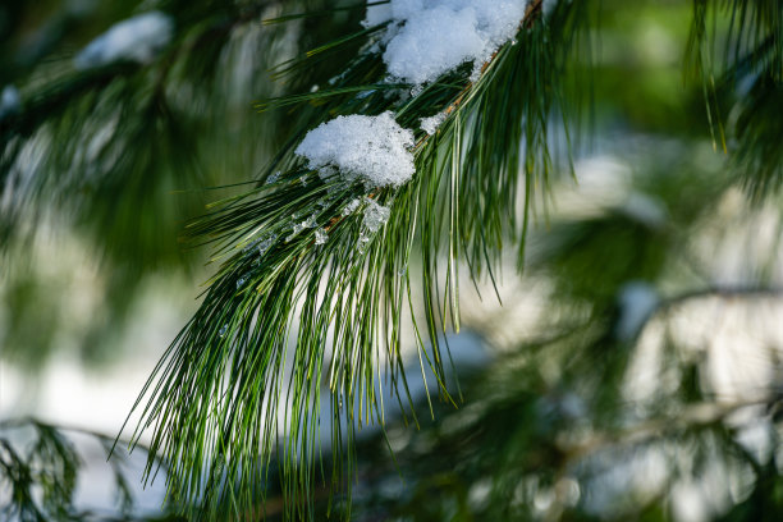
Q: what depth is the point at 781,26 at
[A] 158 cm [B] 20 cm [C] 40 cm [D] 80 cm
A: C
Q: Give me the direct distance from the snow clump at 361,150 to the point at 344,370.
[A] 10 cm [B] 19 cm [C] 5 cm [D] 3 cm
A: A
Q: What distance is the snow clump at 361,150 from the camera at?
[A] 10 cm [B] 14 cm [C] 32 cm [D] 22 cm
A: C
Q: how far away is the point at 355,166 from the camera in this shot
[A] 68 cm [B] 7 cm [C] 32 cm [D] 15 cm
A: C
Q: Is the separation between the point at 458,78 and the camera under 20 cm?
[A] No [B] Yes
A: A
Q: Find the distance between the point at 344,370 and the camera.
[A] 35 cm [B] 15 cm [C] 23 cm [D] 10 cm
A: A
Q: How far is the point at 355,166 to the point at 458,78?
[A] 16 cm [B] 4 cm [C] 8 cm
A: C
